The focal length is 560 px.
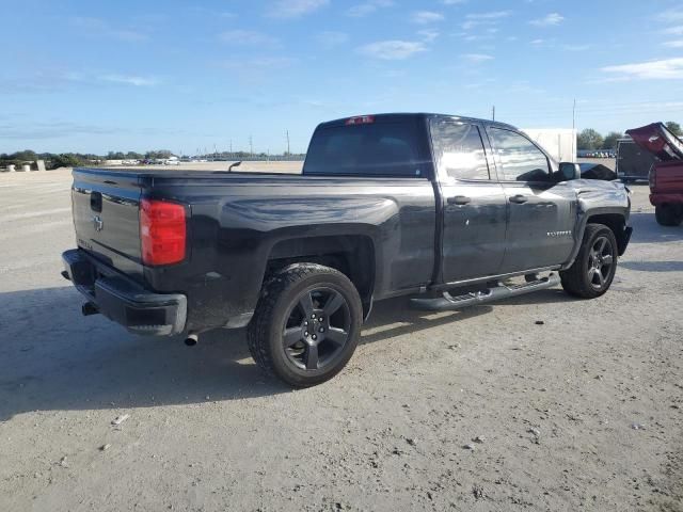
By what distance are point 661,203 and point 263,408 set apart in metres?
11.3

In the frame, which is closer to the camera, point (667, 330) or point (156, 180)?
point (156, 180)

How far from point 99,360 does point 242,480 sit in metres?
2.17

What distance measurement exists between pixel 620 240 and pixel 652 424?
3707mm

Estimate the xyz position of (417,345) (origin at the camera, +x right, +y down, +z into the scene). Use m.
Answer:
(0.66, 0.77, 4.82)

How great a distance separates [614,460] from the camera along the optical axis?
302cm

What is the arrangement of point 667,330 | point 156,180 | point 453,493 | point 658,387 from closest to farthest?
1. point 453,493
2. point 156,180
3. point 658,387
4. point 667,330

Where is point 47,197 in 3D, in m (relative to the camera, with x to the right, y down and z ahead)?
(-10.68, -2.11, 20.38)

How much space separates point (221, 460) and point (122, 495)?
0.52 m

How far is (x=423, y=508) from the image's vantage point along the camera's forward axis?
263 cm

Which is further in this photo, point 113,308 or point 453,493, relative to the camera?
point 113,308

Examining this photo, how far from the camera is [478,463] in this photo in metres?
3.01

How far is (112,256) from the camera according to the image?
3883 millimetres

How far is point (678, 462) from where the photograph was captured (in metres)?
3.01

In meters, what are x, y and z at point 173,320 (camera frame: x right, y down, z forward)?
(-1.00, 0.38, 3.34)

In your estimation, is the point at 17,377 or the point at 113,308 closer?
the point at 113,308

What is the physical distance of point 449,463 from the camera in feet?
9.86

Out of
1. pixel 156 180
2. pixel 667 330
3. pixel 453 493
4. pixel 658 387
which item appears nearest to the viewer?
pixel 453 493

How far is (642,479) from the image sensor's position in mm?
2850

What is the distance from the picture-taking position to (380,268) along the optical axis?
4230 mm

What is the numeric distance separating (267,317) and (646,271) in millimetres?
6210

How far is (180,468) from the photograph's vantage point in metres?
2.96

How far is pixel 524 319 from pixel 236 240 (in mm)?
3316
